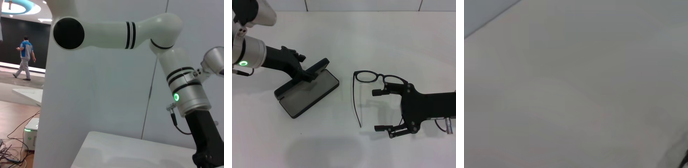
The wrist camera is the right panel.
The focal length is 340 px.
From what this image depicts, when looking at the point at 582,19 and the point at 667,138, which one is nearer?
the point at 667,138

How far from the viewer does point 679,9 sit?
0.511 m

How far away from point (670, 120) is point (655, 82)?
0.186ft

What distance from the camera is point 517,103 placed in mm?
368

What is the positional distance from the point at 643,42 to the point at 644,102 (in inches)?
4.26

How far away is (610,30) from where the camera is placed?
470 mm

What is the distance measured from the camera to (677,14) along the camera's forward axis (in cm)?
50.2

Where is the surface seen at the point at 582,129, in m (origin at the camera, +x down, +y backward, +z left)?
(0.047, -0.345, -0.007)

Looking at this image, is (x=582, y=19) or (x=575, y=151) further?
(x=582, y=19)

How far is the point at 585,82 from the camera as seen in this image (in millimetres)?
395

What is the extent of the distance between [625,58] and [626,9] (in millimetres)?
111

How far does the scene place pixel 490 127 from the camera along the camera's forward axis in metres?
0.343

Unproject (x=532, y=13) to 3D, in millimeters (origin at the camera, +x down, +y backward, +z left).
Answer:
(-101, -491, 62)

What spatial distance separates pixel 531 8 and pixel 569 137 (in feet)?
0.780

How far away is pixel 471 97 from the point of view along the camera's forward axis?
1.220 ft

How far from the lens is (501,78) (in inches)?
15.54

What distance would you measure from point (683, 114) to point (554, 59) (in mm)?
164

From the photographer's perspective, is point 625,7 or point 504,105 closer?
point 504,105

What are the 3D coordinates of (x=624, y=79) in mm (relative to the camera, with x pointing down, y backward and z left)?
(-5, -401, -56)

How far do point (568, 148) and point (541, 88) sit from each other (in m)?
0.087

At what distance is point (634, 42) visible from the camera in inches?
17.81
